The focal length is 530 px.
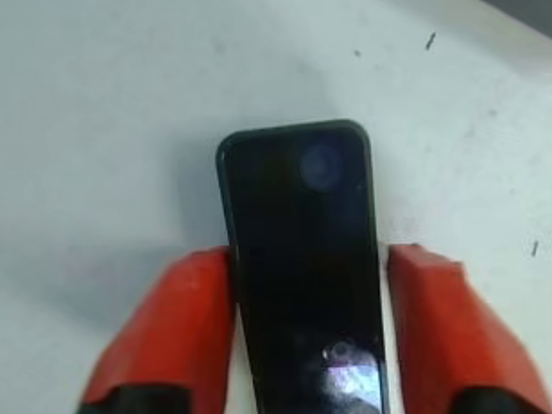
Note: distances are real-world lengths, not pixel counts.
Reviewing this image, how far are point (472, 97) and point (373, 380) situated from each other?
6.3cm

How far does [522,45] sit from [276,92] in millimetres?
50

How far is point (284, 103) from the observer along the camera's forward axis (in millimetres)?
112

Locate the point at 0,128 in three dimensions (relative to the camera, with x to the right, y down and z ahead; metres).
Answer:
(-0.052, -0.014, 0.110)

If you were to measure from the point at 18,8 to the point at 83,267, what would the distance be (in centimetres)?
4.9

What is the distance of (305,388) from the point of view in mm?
111

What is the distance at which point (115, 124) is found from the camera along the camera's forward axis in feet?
0.364

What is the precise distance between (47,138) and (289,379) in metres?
0.068

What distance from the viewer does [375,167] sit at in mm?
114

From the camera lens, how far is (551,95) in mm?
114

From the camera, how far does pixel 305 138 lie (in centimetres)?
10.5

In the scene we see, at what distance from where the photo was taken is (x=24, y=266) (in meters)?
0.114

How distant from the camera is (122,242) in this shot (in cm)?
11.4

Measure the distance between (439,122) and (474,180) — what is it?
14 mm

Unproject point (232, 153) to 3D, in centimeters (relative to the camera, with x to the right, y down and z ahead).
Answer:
(-0.8, -1.0, 10.5)

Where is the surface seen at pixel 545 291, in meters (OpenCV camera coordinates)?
(0.063, 0.019, 0.120)

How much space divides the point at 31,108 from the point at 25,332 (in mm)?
46

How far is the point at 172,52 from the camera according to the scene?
11.0 cm
